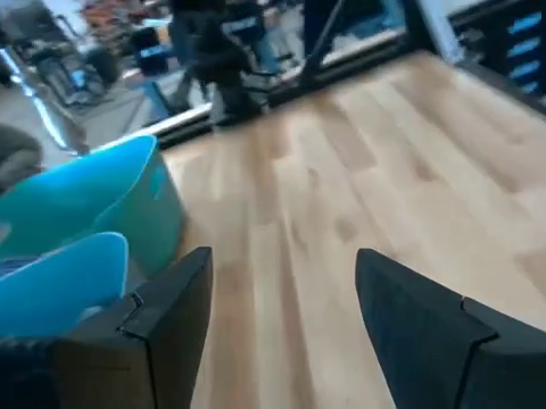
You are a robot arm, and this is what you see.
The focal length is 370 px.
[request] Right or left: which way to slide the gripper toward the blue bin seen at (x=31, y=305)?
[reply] left
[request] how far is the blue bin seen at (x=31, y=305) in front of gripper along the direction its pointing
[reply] 8.1 in
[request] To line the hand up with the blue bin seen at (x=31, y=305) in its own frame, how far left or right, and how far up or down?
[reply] 9.0 in to the left, then 6.2 in down
